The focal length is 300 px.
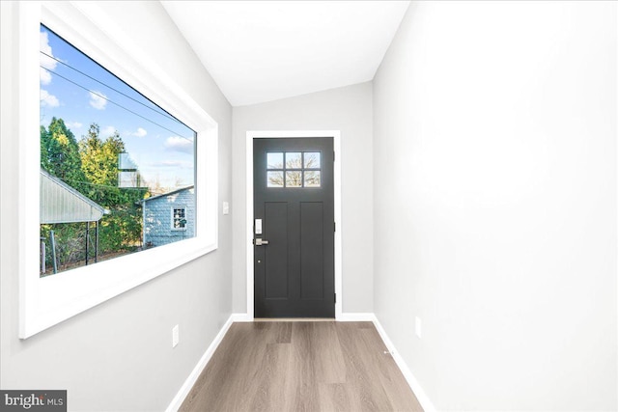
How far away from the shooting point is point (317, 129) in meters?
3.32

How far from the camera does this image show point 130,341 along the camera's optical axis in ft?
4.61

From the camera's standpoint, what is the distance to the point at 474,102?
129cm

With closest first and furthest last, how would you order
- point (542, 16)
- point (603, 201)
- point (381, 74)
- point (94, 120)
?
point (603, 201) < point (542, 16) < point (94, 120) < point (381, 74)

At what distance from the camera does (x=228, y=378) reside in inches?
86.0

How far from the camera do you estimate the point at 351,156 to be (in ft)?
10.9

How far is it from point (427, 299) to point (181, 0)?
228 cm

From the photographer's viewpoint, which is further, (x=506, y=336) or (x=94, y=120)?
(x=94, y=120)

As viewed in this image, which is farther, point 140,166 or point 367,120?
point 367,120

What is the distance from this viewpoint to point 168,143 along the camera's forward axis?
2.11m

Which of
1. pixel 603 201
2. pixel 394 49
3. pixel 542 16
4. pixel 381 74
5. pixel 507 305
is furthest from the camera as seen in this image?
pixel 381 74

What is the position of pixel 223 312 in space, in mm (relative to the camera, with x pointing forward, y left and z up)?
(2988, 858, -1066)

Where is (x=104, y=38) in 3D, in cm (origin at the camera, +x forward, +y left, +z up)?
(127, 87, 72)

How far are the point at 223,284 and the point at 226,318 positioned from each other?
0.39m

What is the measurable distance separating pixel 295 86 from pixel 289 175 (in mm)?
938

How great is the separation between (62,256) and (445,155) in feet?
5.89

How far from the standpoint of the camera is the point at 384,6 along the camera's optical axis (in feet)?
6.64

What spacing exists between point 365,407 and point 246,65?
2.70 metres

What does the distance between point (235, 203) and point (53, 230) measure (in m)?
2.22

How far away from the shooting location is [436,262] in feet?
5.49

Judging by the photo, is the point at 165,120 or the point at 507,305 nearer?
the point at 507,305

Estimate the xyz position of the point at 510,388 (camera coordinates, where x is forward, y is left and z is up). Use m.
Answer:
(1.10, -0.74, -0.67)

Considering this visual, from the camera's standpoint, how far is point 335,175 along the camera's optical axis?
3.33m
